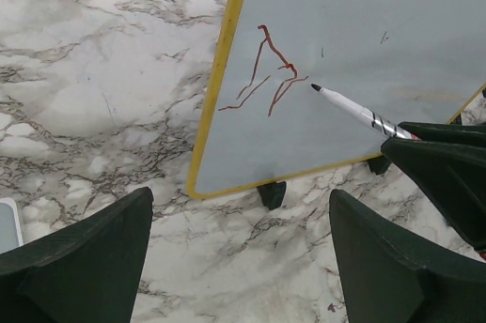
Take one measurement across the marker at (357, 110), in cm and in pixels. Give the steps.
Actual size ≈ 6.9 cm
Edges: (311, 85), (407, 139)
Size in pixels = sqrt((407 - 311)^2 + (139 - 85)^2) = 110 px
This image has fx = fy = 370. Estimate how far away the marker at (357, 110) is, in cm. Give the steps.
Depth = focal length * actual size / size in pixels = 370 * 6.9 / 110 = 23.2 cm
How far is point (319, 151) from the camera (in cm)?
32.8
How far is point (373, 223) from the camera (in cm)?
10.4
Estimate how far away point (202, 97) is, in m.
0.347
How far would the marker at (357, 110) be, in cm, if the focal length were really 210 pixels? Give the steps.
Depth = focal length * actual size / size in pixels = 210 * 6.9 / 110 = 13.2 cm
